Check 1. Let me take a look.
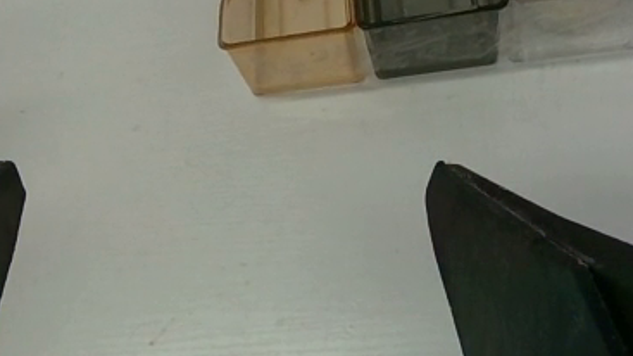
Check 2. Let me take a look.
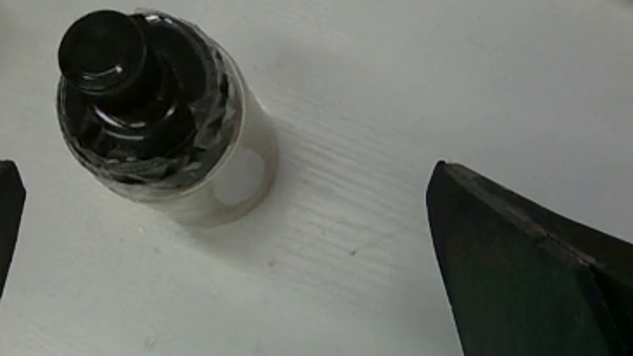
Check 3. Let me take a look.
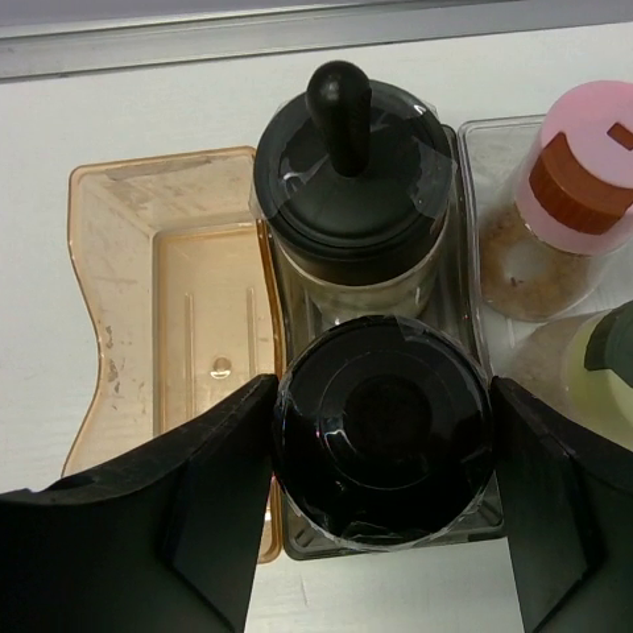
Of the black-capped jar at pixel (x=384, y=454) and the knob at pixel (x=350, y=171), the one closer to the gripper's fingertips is the black-capped jar.
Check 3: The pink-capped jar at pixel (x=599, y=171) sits 9.0 centimetres from the gripper's fingertips.
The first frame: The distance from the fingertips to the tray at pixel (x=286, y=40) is 24.3 centimetres.
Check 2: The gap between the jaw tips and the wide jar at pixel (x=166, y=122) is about 5.7 centimetres.
